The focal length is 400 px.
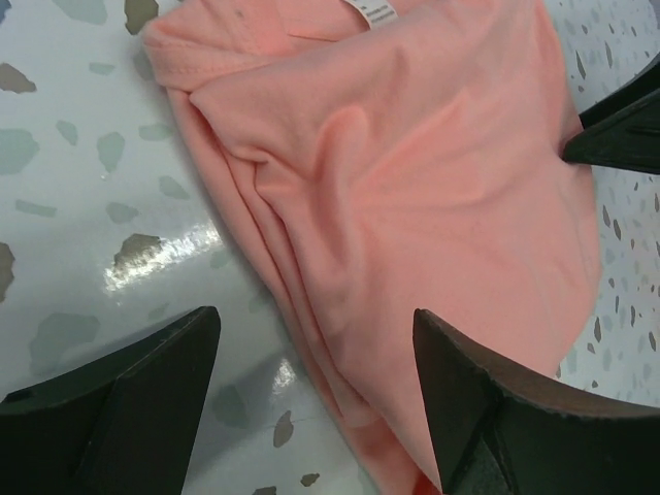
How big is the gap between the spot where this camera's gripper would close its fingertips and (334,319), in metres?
0.018

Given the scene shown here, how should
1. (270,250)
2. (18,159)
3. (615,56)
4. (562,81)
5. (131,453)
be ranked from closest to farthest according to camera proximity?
(131,453) < (18,159) < (270,250) < (562,81) < (615,56)

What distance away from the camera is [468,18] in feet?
0.593

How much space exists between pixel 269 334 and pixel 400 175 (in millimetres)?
93

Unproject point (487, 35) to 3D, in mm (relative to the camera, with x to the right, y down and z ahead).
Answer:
(73, -104, 192)

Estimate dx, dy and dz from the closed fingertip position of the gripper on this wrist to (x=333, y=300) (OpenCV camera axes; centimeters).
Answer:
(0.7, -0.4, 1.7)

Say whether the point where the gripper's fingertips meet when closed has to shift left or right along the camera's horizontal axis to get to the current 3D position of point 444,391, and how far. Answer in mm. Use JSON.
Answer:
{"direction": "right", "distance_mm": 37}

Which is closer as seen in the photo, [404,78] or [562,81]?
[404,78]

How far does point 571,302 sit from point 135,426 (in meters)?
0.248

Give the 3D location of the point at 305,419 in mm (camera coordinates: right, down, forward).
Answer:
(-13, 71, 170)

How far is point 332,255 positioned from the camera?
6.61 inches

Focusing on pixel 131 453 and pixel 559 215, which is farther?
pixel 559 215

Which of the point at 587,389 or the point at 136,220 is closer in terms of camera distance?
the point at 136,220

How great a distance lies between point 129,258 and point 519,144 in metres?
0.214

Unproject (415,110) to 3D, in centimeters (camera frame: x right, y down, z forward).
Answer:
(3.5, -6.3, 18.2)

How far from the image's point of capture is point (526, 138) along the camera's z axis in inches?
9.46

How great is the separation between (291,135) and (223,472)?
0.130 metres

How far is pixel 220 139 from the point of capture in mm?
150

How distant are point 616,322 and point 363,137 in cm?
31.3

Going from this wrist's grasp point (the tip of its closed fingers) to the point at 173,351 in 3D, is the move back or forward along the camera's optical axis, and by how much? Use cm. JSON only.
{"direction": "back", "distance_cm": 4.2}

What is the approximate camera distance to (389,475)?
0.613ft

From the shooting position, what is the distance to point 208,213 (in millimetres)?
156

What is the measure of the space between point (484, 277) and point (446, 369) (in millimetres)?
103

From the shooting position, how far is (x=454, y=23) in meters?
0.176

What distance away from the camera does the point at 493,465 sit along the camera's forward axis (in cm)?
7.7

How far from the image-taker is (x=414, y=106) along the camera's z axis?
18.0 centimetres

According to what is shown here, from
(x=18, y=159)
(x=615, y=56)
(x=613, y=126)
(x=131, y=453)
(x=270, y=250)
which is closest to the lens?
(x=131, y=453)
